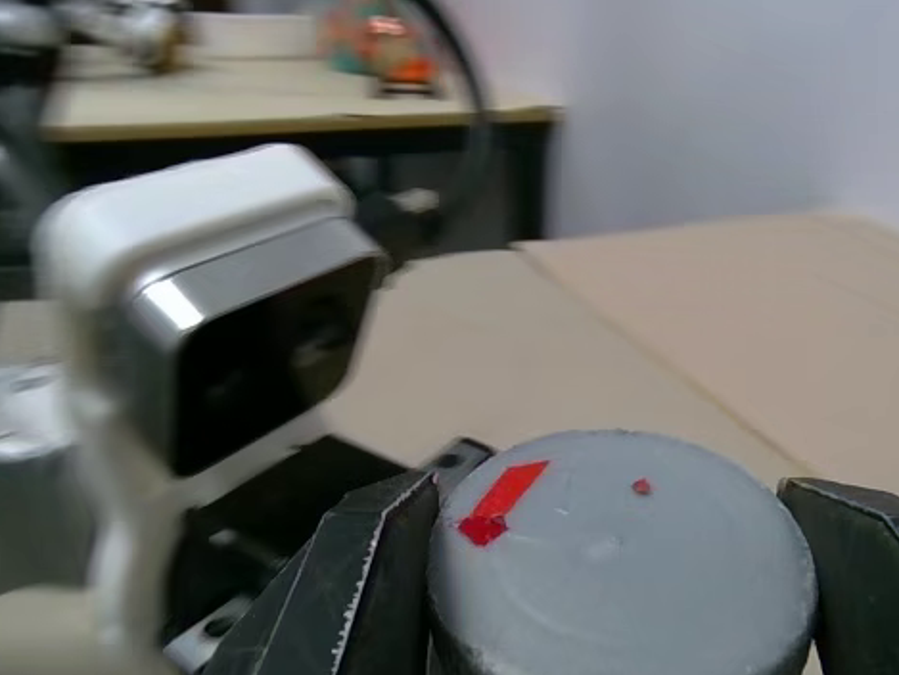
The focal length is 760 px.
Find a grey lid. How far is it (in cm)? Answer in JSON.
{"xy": [610, 583], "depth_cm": 8.8}
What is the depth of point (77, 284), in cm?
11.1
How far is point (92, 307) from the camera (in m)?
0.11
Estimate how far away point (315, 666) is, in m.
0.06
